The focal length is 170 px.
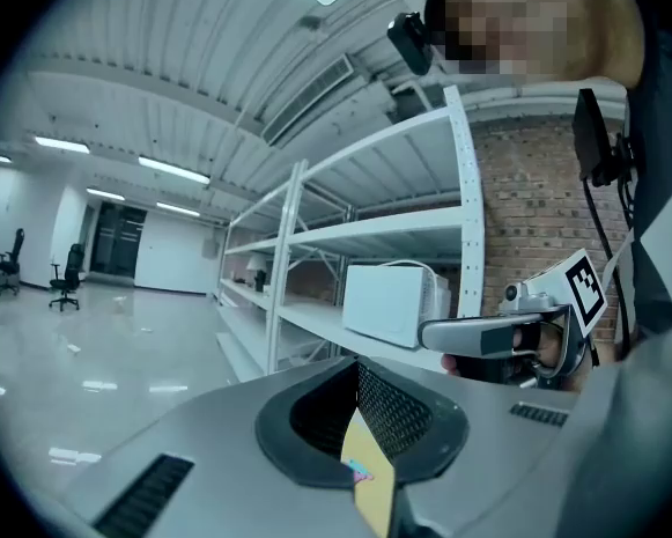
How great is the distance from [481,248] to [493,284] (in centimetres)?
67.6

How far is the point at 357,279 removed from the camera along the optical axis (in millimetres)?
648

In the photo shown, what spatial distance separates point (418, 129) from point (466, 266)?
22.70 inches

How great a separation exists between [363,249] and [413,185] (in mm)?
517

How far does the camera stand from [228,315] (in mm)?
2136

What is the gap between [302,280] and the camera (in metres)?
2.013

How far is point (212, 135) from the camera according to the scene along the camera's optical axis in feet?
5.911

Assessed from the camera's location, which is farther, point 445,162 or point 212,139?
point 212,139

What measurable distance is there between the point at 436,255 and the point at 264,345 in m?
1.469

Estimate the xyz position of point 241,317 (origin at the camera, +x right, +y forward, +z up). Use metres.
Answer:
(-1.216, 2.074, -0.617)

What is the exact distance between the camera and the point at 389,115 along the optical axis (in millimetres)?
1099

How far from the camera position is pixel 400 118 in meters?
1.125

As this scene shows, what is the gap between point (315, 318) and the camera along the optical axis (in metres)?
0.835

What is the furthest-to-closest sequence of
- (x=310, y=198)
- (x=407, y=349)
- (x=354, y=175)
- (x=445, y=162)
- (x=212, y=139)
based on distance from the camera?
(x=212, y=139), (x=310, y=198), (x=354, y=175), (x=445, y=162), (x=407, y=349)

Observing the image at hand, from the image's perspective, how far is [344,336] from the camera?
62.9 cm

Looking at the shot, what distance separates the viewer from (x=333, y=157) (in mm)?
857

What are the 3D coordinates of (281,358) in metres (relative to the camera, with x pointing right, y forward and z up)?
(-0.386, 1.131, -0.621)

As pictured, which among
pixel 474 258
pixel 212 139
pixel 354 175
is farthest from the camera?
pixel 212 139

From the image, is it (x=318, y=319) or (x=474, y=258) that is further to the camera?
(x=318, y=319)

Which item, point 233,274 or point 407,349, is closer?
point 407,349

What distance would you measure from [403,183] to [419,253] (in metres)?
0.452

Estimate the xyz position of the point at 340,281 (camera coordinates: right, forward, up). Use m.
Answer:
(0.040, 1.508, -0.110)

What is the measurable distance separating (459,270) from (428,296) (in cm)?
60.3
